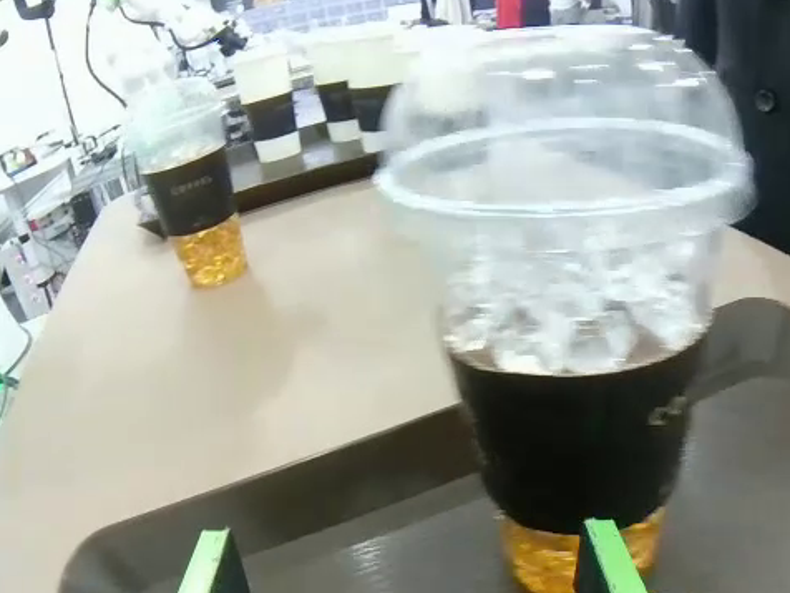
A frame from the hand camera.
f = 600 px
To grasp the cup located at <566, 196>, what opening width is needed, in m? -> around 0.07 m
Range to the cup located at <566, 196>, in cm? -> around 11 cm
